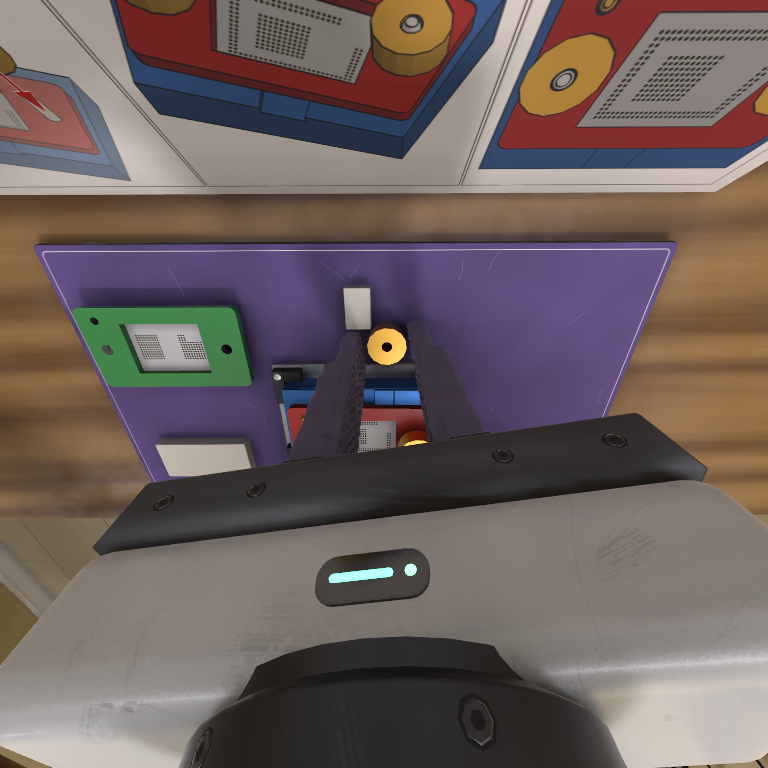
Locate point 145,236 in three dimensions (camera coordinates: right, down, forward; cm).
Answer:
(-14.3, -8.9, 18.9)

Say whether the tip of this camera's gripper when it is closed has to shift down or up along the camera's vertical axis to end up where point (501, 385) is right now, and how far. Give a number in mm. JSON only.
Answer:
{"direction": "down", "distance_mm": 28}

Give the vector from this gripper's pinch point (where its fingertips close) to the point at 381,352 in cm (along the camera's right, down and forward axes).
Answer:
(-0.3, 0.6, -0.5)

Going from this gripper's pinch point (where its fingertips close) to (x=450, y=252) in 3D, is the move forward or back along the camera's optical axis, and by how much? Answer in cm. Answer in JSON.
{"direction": "back", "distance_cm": 2.0}

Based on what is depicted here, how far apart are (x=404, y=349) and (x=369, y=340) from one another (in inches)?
0.90

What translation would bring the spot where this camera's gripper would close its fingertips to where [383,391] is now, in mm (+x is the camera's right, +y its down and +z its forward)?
(-2, 31, 1)

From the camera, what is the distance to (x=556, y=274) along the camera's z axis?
19.3 cm

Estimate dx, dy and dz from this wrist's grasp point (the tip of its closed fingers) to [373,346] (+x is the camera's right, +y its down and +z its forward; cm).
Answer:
(-0.8, 0.3, -0.7)

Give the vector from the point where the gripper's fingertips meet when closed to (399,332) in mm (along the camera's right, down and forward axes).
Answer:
(8, -6, -11)

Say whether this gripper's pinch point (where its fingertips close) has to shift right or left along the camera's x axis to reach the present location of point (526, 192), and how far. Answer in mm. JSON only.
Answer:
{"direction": "right", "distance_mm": 77}

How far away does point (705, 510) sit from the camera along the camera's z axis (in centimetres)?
5.2

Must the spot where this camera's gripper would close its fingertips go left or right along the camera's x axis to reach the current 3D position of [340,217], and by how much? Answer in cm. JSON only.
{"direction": "left", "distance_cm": 2.7}

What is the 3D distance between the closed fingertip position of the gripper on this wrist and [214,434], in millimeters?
159

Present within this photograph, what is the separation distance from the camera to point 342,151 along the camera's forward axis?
143mm

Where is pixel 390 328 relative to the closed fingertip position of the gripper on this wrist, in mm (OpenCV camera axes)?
(3, -8, -12)

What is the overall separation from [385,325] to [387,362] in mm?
24

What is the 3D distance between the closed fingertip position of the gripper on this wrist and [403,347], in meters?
0.01

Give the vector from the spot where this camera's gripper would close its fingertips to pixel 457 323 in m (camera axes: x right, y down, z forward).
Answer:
(0.047, -0.013, 0.001)

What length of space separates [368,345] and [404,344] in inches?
0.90

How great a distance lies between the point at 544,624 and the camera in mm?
42
